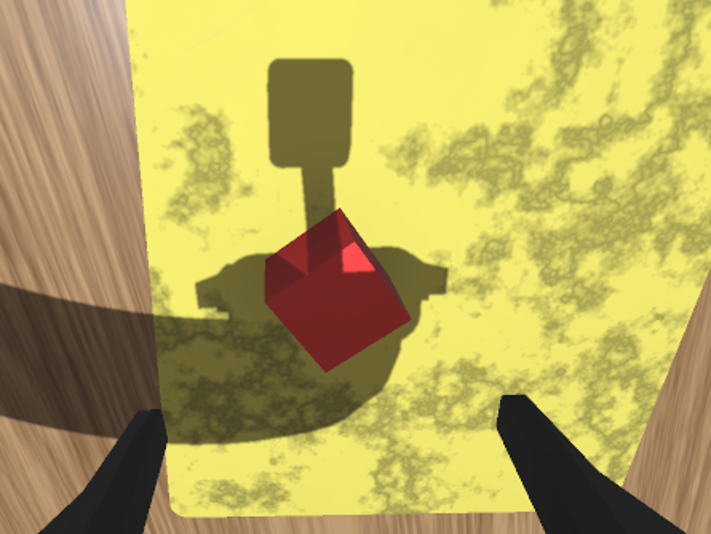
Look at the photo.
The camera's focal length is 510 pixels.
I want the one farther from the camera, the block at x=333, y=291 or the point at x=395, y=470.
the point at x=395, y=470

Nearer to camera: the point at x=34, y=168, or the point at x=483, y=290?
the point at x=34, y=168

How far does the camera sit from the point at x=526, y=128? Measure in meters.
0.257 m

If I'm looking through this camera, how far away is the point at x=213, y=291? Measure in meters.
0.265 m

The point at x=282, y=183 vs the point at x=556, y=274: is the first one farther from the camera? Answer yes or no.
no

